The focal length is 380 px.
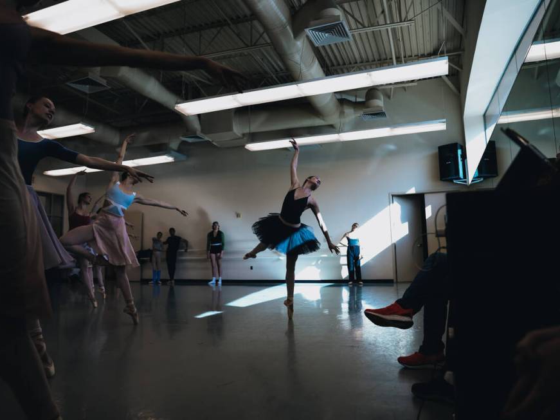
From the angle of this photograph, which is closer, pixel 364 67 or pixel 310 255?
pixel 364 67

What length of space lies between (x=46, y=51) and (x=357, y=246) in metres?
8.68

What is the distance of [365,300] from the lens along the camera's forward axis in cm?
561

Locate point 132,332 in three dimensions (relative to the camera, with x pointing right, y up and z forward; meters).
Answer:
(-1.28, -1.06, 3.26)

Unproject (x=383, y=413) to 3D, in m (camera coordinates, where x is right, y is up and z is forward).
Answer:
(0.42, -0.82, 1.52)

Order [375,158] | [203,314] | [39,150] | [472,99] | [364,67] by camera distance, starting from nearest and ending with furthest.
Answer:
[39,150]
[203,314]
[472,99]
[364,67]
[375,158]

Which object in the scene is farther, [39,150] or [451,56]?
[451,56]

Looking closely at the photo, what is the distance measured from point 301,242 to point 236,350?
6.27 feet

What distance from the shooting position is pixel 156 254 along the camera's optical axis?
11.1 metres

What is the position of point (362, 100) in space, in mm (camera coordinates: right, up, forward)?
(2047, 2733, 9370)

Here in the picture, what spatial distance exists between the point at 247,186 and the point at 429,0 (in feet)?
21.4

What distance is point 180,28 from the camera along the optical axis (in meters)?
6.53

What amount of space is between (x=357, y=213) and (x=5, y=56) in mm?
9231

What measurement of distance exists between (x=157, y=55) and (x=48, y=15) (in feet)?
11.2

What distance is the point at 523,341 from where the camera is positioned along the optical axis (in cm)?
49

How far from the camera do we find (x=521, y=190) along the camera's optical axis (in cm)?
82

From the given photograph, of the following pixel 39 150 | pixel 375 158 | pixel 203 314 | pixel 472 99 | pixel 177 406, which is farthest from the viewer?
pixel 375 158

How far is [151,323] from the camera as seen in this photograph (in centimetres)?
373

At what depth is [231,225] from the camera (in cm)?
1090

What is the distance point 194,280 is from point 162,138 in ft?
13.6

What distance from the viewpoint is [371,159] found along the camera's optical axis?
32.1 ft

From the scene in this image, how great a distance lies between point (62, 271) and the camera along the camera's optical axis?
8.17 m

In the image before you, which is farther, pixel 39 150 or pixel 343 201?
pixel 343 201
